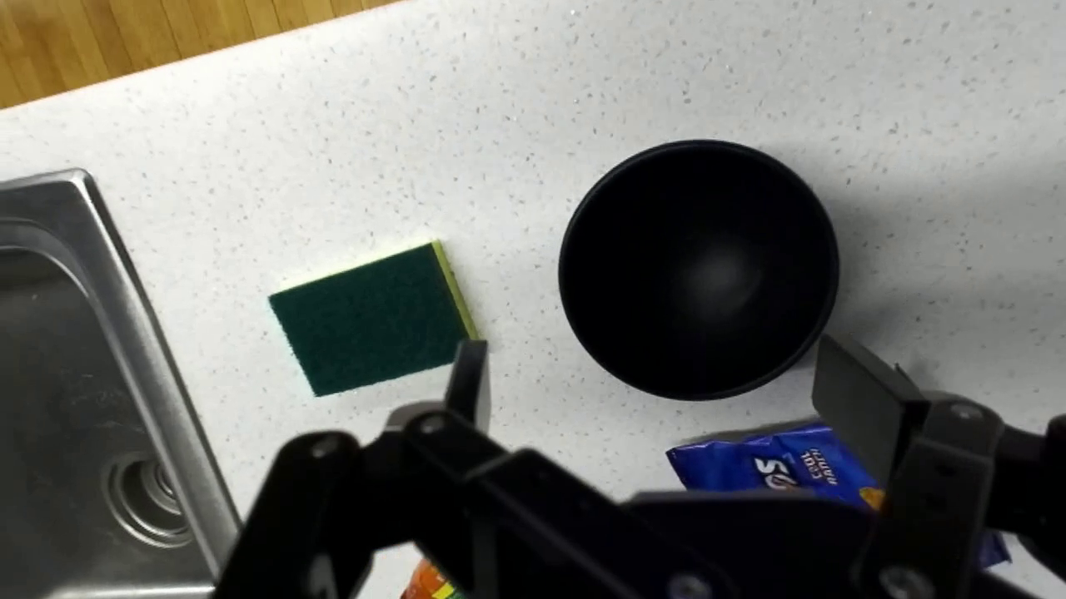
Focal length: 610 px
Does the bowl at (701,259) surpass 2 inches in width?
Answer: yes
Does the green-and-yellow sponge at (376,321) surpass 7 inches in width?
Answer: no
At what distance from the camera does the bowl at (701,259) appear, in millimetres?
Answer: approx. 329 millimetres
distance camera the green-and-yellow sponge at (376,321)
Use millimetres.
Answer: approx. 356 millimetres
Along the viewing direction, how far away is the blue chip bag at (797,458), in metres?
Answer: approx. 0.329 metres
